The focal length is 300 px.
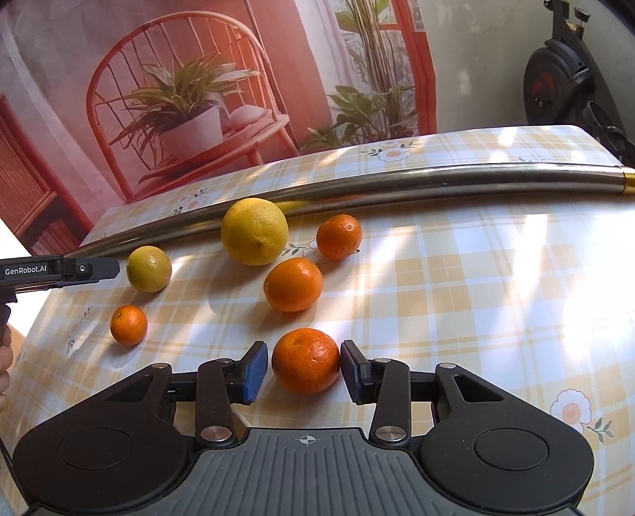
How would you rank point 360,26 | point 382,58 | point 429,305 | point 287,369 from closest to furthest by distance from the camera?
1. point 287,369
2. point 429,305
3. point 360,26
4. point 382,58

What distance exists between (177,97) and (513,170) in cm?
60.6

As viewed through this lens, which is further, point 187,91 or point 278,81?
point 278,81

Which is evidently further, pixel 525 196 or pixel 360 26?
pixel 360 26

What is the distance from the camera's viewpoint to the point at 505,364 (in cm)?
13.6

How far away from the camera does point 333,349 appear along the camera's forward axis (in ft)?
0.513

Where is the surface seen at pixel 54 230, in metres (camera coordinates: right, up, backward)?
(-0.593, 0.113, -0.514)

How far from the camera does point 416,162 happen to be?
0.289 metres

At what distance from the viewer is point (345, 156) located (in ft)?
1.120

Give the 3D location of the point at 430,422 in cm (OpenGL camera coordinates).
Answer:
(6.5, -7.4, -12.9)

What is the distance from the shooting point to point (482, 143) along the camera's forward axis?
0.283m

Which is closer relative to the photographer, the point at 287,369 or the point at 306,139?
the point at 287,369

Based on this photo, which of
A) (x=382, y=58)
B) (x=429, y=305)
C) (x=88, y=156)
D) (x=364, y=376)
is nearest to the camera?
(x=364, y=376)

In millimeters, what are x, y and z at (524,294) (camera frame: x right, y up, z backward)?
(146, -11, -156)

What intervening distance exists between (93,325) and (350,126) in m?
0.736

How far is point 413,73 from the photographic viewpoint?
654mm

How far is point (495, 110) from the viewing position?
95.5 cm

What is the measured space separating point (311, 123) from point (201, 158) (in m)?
0.288

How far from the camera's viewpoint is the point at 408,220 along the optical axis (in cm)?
23.2

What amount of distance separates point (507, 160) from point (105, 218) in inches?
27.18

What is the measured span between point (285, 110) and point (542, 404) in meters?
0.718

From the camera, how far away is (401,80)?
0.663 meters

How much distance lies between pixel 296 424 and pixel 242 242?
0.135m
